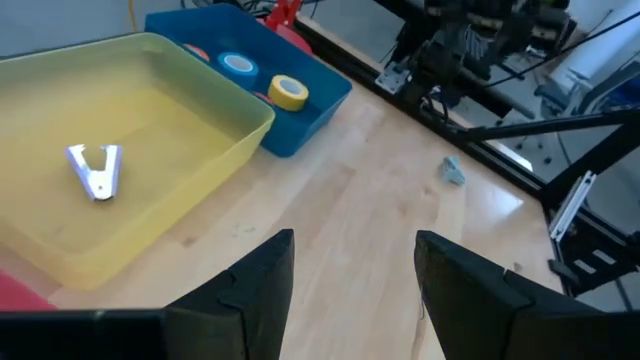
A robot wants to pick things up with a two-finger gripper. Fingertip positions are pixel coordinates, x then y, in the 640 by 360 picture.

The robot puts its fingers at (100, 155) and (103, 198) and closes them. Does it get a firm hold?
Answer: No

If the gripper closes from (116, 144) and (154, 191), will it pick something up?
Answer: No

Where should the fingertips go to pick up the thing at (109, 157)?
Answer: [[65, 187], [137, 166]]

